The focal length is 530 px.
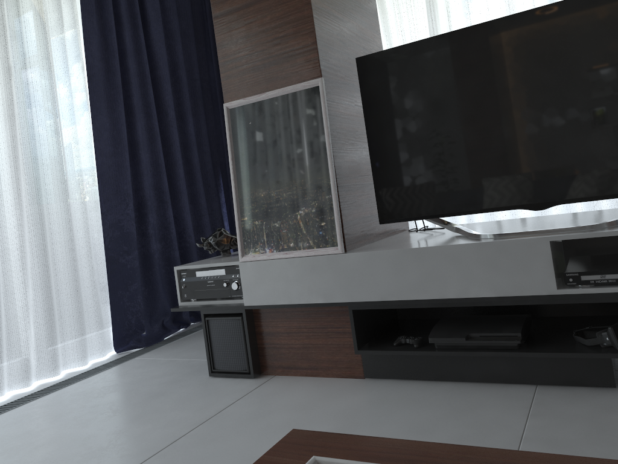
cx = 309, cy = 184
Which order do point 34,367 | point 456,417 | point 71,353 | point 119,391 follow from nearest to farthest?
point 456,417 → point 119,391 → point 34,367 → point 71,353

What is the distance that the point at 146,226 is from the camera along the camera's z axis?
343 cm

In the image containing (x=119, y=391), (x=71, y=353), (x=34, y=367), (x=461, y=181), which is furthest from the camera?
(x=71, y=353)

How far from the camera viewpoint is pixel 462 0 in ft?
10.9

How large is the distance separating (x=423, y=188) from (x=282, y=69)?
76cm

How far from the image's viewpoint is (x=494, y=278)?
1.80 meters

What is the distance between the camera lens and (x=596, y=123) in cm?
182

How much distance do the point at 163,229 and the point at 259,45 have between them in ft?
5.66

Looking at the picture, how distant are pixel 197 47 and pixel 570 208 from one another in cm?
290

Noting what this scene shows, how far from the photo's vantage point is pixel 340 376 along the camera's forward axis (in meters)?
2.15

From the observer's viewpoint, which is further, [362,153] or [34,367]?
[34,367]

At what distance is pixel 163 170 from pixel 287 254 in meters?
1.68

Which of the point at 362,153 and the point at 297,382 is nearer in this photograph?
the point at 297,382

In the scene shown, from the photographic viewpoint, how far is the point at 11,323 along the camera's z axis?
8.64ft

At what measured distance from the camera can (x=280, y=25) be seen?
2227 millimetres

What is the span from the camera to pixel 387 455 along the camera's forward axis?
30.2 inches

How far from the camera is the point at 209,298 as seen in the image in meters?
2.54

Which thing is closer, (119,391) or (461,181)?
(461,181)

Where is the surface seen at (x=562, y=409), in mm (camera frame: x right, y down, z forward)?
(759, 673, 1594)

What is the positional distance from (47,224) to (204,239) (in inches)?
35.5

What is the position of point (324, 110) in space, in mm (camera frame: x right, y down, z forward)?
(61, -292, 2118)

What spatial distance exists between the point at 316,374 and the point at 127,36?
2.49 m

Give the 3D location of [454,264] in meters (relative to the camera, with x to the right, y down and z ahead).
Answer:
(0.51, 0.28, 1.86)
